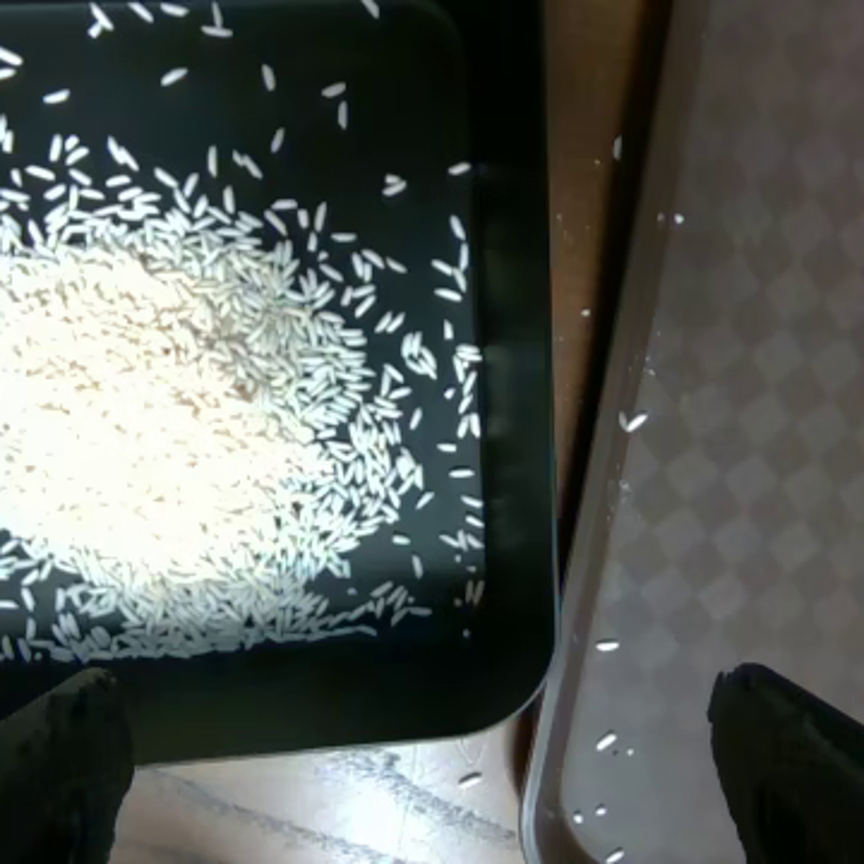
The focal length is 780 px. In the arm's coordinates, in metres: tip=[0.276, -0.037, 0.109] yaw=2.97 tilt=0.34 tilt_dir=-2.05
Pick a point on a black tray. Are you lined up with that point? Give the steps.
Black tray: at (440, 68)
Spot straight below the gripper: (366, 499)
Error right in the picture ≈ 0.017 m
Error up in the picture ≈ 0.111 m
Picture right, in the arm's axes = (cos(yaw), sin(yaw)) = (cos(2.97), sin(2.97)) = (-0.985, 0.171)
Picture up, in the arm's axes = (-sin(yaw), cos(yaw)) = (-0.171, -0.985)
Move = error right × picture right + error up × picture up = 0.017 × (-0.985, 0.171) + 0.111 × (-0.171, -0.985) = (-0.036, -0.106) m
Target = tip + move = (0.276, -0.037) + (-0.036, -0.106) = (0.240, -0.143) m
Distance to move = √((-0.036)² + (-0.106)²) = 0.112 m
Lined up (within 0.02 m)? 0.112 ≥ 0.02, so no
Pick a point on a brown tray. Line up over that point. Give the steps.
Brown tray: at (850, 526)
Spot straight below the gripper: (366, 499)
Error right in the picture ≈ 0.141 m
Error up in the picture ≈ -0.009 m
Picture right, in the arm's axes = (cos(yaw), sin(yaw)) = (cos(2.97), sin(2.97)) = (-0.985, 0.171)
Picture up, in the arm's axes = (-sin(yaw), cos(yaw)) = (-0.171, -0.985)
Move = error right × picture right + error up × picture up = 0.141 × (-0.985, 0.171) + (-0.009) × (-0.171, -0.985) = (-0.137, 0.033) m
Target = tip + move = (0.276, -0.037) + (-0.137, 0.033) = (0.139, -0.004) m
Distance to move = √((-0.137)² + 0.033²) = 0.141 m
Lined up already (within 0.02 m)? 0.141 ≥ 0.02, so no
